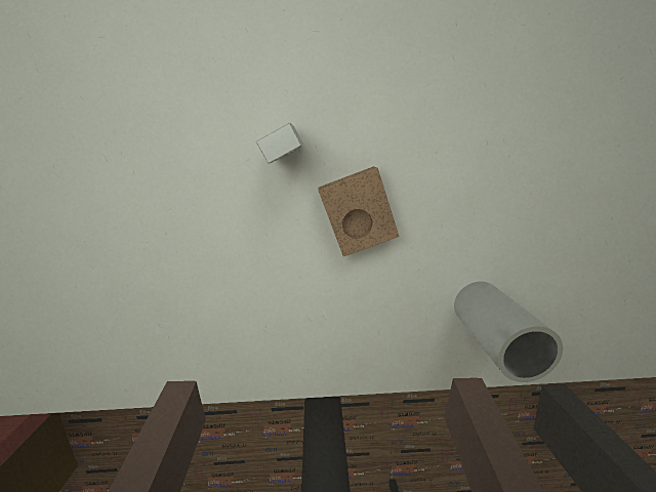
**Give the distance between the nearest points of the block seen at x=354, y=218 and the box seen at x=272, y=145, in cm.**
approximately 4.4 cm

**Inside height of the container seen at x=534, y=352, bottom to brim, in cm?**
approximately 9.8 cm

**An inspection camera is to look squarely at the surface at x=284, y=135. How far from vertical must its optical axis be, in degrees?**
approximately 0 degrees

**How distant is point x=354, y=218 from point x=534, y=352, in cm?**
approximately 22.3 cm

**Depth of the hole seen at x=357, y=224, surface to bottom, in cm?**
approximately 1.2 cm

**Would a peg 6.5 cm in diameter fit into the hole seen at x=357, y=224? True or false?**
false

